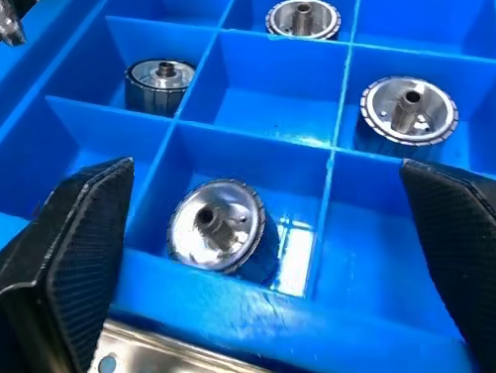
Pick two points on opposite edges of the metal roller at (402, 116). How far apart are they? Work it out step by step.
Actual span ≈ 3.2 cm
Edge pixels: (361, 110), (457, 125)
Span in pixels = sqrt((457 - 361)^2 + (125 - 110)^2) = 97 px
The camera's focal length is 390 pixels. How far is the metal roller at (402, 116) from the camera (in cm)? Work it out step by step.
Distance = focal length * actual span / span in pixels = 390 * 3.2 / 97 = 12.9 cm
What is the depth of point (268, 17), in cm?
17.5
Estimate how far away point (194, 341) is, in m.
0.092
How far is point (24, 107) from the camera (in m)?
0.132
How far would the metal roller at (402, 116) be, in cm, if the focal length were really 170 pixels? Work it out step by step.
Distance = focal length * actual span / span in pixels = 170 * 3.2 / 97 = 5.6 cm
